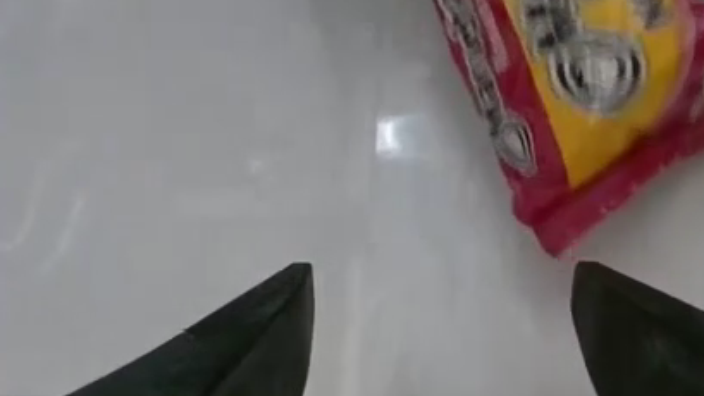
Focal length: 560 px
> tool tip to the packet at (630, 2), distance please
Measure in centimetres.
roughly 8.8 centimetres
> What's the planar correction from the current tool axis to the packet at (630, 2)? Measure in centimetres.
4.8 centimetres right; 5.4 centimetres up
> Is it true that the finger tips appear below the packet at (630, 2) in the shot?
yes
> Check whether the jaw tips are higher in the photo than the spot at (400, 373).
yes
